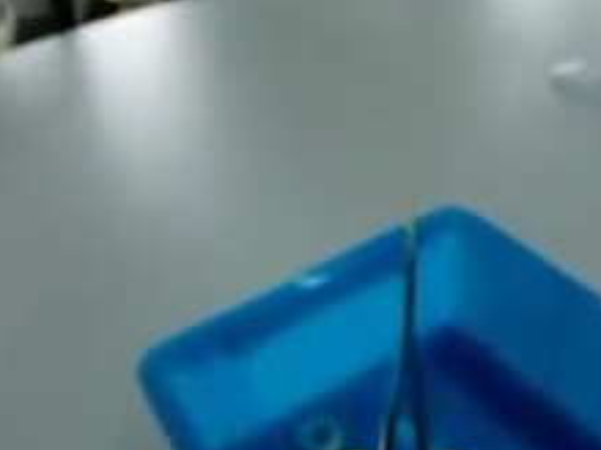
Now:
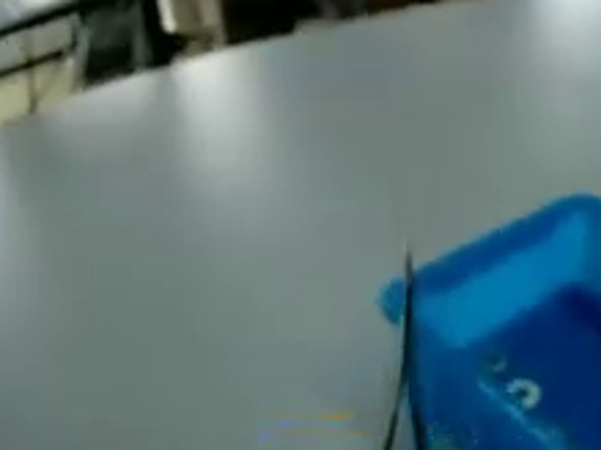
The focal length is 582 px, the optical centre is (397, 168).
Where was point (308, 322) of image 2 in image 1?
[123, 365]
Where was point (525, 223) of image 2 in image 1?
[379, 256]
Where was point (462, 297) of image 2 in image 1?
[284, 360]
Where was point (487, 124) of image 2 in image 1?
[385, 103]
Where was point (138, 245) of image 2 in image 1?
out of view
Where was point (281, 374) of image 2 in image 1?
[82, 434]
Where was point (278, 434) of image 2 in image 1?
out of view
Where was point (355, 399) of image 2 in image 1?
out of view
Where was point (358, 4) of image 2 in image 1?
out of view
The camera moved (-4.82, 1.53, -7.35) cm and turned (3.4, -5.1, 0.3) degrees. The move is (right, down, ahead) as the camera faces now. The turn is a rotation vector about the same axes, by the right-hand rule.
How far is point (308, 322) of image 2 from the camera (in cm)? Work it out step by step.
Same point in image 1: (123, 365)
Lens distortion: too large to triangulate
Depth by eye: about 28.9 cm
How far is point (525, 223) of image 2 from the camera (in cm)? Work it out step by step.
Same point in image 1: (379, 256)
Lens distortion: small
Without the rotation = (379, 256) rotated by (-3.4, 5.1, -0.3) degrees = (432, 292)
Shift in x = 432 - 525 = -93 px
Pixels from centre = 432 - 397 = 35 px
Depth = (focal length * move right - pixels from centre * move ahead) / shift = (582 * (-4.82) - 35 * (-7.35)) / (-93) = (-2805.24 - (-257.25)) / (-93) = -2547.99 / (-93) = 27.4 cm
